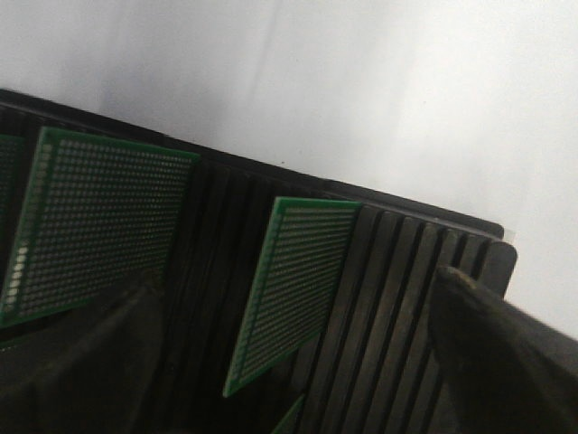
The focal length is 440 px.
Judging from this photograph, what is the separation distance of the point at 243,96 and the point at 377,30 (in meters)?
0.078

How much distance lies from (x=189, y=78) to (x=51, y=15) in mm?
80

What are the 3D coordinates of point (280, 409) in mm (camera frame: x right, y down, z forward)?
(-4, 96, 201)

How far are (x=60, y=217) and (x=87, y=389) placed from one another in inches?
2.98

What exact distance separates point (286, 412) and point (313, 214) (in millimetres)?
92

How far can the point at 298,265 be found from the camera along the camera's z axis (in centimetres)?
15.2

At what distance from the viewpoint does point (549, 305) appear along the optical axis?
0.752ft

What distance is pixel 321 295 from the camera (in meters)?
0.184

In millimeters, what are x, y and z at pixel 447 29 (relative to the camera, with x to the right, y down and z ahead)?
(82, -87, 232)

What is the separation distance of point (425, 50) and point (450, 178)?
68 mm

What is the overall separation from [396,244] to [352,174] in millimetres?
50

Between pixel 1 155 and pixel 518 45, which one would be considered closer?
pixel 1 155

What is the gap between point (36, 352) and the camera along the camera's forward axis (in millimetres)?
72

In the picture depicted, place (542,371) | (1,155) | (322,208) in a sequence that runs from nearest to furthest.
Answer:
(542,371) < (322,208) < (1,155)

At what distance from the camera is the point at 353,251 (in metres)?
0.198

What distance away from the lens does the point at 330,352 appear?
200 mm

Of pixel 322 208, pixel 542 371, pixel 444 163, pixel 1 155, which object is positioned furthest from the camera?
pixel 444 163

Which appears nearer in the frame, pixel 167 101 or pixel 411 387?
pixel 411 387

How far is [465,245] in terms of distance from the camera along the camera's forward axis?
194mm

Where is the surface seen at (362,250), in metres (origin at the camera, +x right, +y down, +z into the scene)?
(0.032, 0.024, 0.197)

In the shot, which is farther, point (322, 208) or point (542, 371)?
point (322, 208)

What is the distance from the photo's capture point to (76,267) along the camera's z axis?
0.151 m

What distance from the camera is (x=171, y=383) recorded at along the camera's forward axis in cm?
20.3
